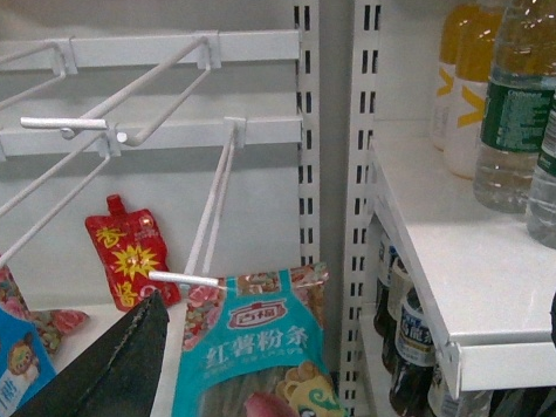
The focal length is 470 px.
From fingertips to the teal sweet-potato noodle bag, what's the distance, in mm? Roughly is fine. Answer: 434
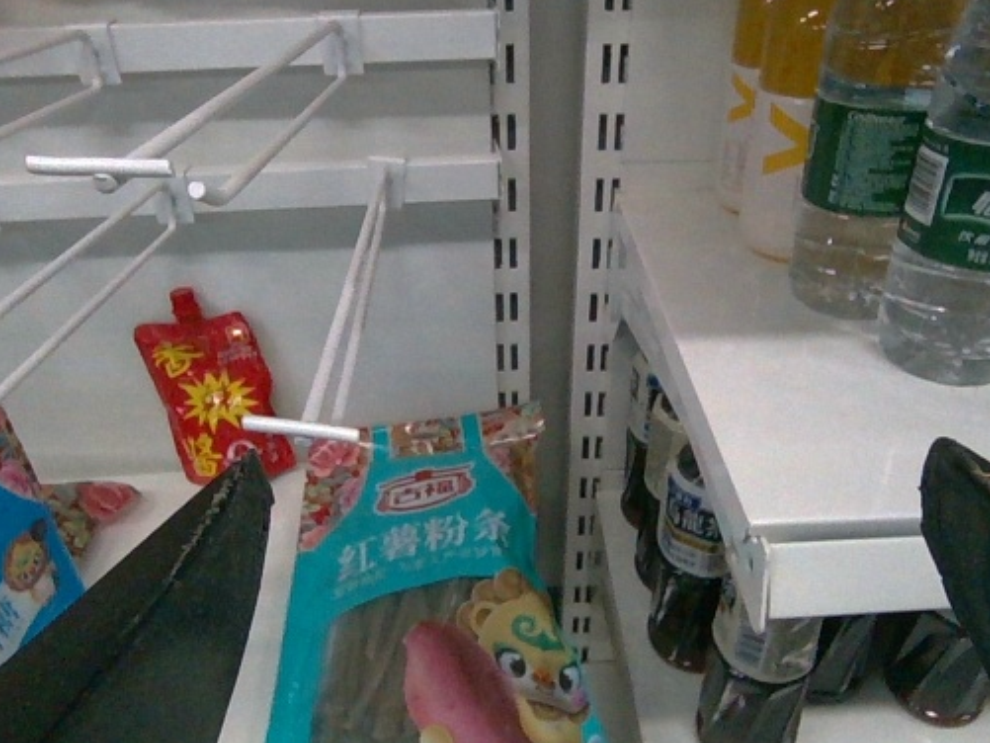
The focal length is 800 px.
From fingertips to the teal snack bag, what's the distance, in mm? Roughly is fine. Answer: 424
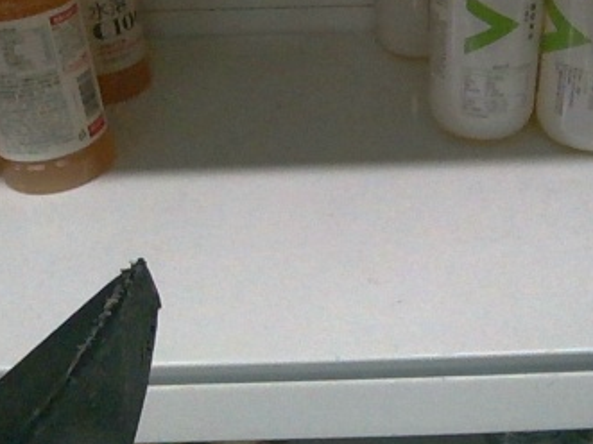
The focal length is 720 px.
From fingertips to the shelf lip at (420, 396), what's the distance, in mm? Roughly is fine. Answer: 225
